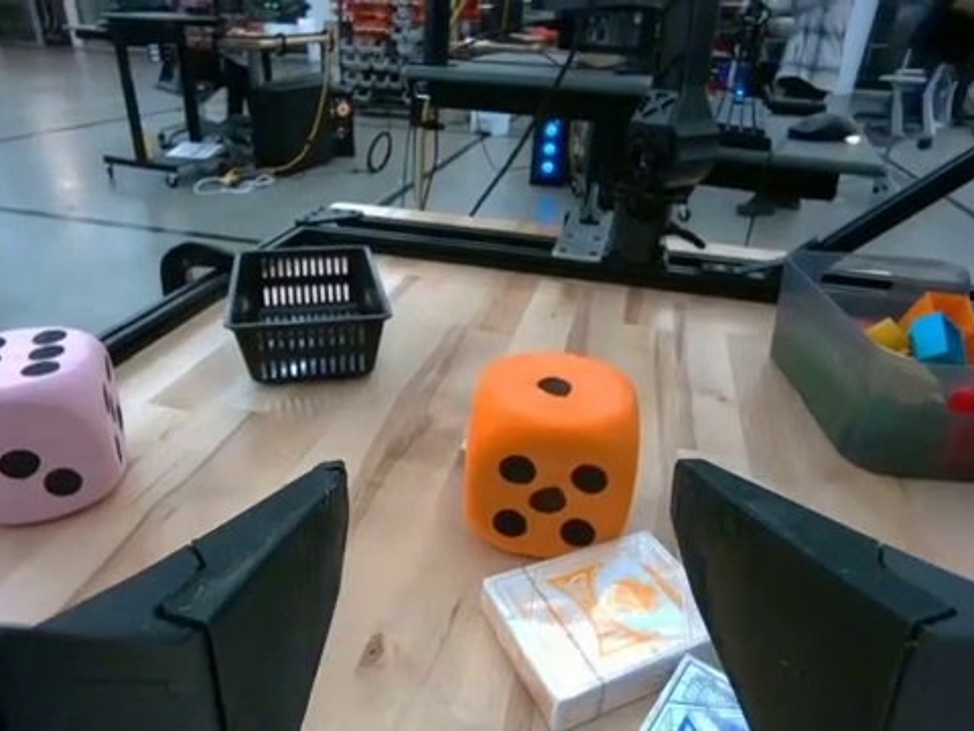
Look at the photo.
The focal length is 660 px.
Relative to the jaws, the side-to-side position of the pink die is 219 mm to the left.
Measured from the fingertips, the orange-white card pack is 196 mm away.
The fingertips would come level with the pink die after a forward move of 188 mm.
